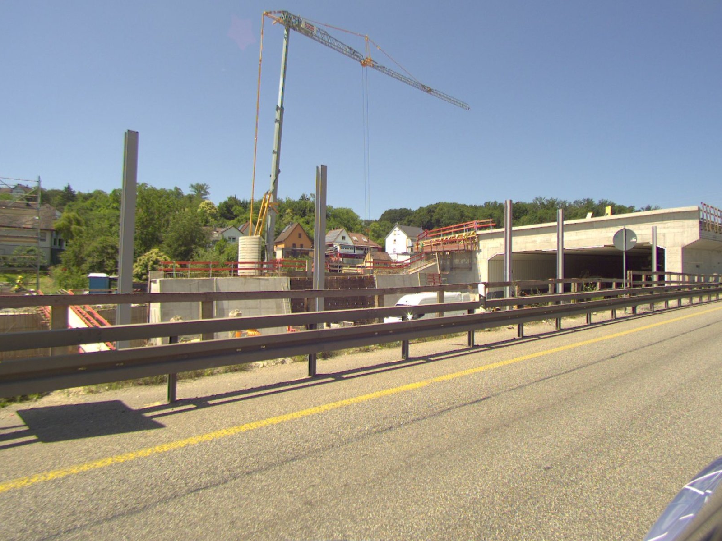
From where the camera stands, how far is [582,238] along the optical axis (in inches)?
1629

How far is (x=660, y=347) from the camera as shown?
888 cm

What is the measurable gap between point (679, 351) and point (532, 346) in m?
2.49

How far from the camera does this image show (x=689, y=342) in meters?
9.55

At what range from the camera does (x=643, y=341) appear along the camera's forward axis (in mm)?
9756

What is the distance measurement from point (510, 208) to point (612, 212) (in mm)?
28935

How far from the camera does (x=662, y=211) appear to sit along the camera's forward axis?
36.7 m

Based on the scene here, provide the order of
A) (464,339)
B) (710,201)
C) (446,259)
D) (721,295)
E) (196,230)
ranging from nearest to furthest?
(464,339) → (721,295) → (710,201) → (446,259) → (196,230)

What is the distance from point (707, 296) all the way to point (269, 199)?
37.1 metres

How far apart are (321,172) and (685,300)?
57.0 ft

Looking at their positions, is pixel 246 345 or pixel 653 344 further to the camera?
pixel 246 345

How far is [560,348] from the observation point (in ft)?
29.1

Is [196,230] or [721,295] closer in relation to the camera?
[721,295]

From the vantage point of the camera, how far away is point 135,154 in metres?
8.98

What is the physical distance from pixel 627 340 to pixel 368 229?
48.1 metres

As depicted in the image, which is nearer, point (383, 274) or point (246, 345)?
point (246, 345)

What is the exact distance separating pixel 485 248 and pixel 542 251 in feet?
21.6

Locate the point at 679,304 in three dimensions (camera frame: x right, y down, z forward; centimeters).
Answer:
(1346, 138, 1972)

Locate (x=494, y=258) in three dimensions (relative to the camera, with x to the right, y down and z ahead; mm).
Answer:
(14241, -1229, 48855)

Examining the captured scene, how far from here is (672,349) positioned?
28.7 ft

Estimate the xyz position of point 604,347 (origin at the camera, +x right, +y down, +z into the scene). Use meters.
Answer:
(4.73, 1.44, 8.99)

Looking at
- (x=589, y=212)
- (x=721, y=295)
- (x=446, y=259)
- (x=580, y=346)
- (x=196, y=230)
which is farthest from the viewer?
(x=196, y=230)

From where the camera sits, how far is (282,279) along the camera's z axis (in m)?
36.0
